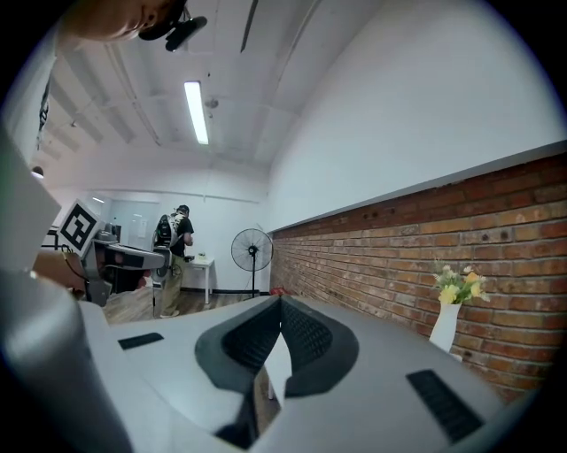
am i right that the surface at (401,175) is further from camera than the surface at (242,155)
A: No
B: Yes
Answer:
A
am i right that the surface at (204,169) is further from camera than the surface at (307,125)
A: No
B: Yes
Answer:
B
am i right that the surface at (273,242) is further from camera than the surface at (384,277)
A: No
B: Yes
Answer:
B
How far is the surface at (384,277) to the surface at (204,169)?
A: 78 centimeters
B: 167 centimeters
C: 37 centimeters
D: 356 centimeters
Answer:
D
Next, the distance between the surface at (230,121) and the surface at (401,175).
A: 258 centimeters
B: 472 centimeters
Answer:
A
Please report the distance between the lens and the surface at (230,121).
A: 129 centimeters
B: 88 centimeters
C: 187 centimeters
Answer:
C
Distance, the surface at (242,155) to the surface at (307,125)?
A: 196 centimeters
B: 106 centimeters
C: 58 centimeters
Answer:
A
